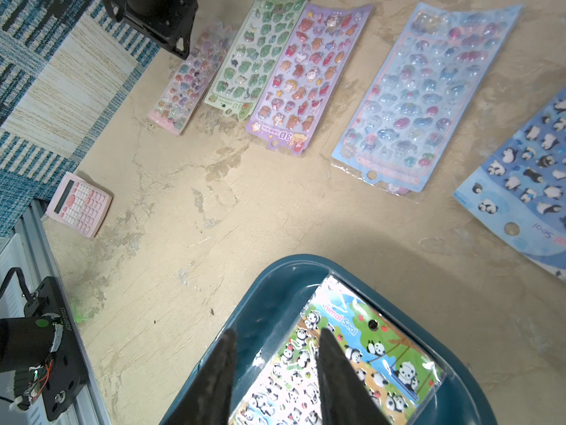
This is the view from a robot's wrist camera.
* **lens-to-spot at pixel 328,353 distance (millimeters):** 81
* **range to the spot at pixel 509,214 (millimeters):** 196
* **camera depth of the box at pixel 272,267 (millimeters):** 192
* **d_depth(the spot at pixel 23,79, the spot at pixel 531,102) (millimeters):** 194
